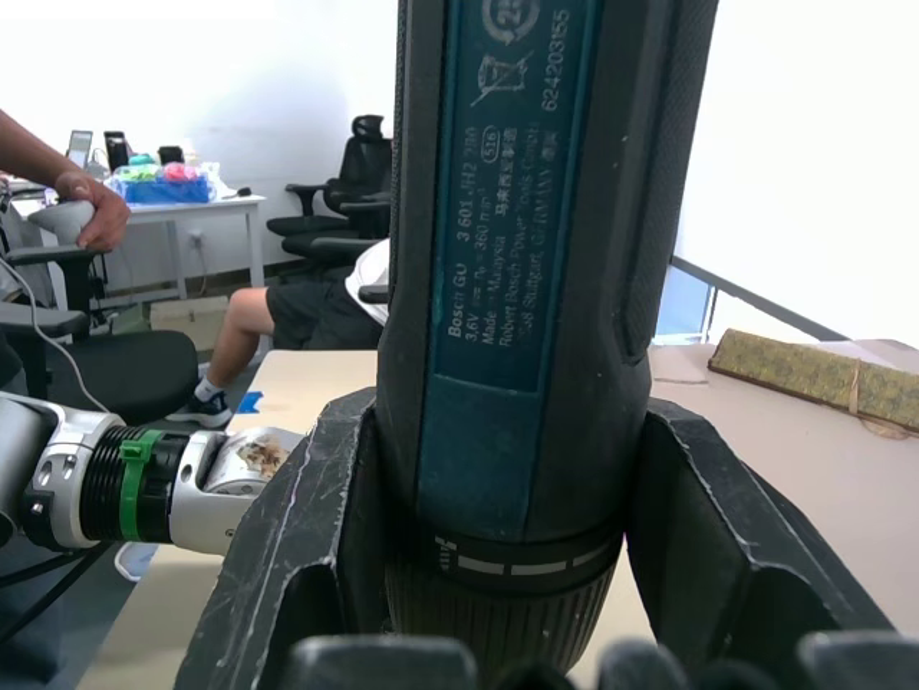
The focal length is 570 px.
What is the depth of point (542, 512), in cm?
7.1
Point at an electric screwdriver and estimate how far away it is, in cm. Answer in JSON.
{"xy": [547, 111], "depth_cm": 5.8}
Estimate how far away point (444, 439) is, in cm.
7.0
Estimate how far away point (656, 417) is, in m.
0.08
